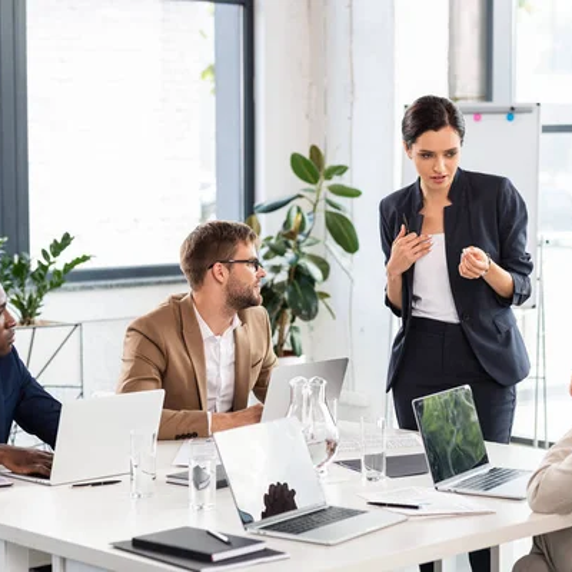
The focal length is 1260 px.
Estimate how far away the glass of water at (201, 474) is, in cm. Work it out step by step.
Edges: (202, 438), (202, 510)
True size ~ 15.0 cm
Size in the image = 510 - 438 = 72 px
Depth = focal length * true size / size in the image = 1260 * 15.0 / 72 = 262.5 cm
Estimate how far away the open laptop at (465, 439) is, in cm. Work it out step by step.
Edges: (429, 473), (531, 473)
True size ~ 23.8 cm
Size in the image = 531 - 429 = 102 px
Depth = focal length * true size / size in the image = 1260 * 23.8 / 102 = 294.0 cm
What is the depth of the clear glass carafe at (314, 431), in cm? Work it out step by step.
Edges: (299, 376), (323, 474)
True size ~ 23.2 cm
Size in the image = sqrt((323 - 299)**2 + (474 - 376)**2) = 101 px
Depth = focal length * true size / size in the image = 1260 * 23.2 / 101 = 289.4 cm
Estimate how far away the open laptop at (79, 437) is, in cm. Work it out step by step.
Edges: (8, 474), (163, 391)
True size ~ 40.6 cm
Size in the image = sqrt((163 - 8)**2 + (474 - 391)**2) = 176 px
Depth = focal length * true size / size in the image = 1260 * 40.6 / 176 = 290.7 cm
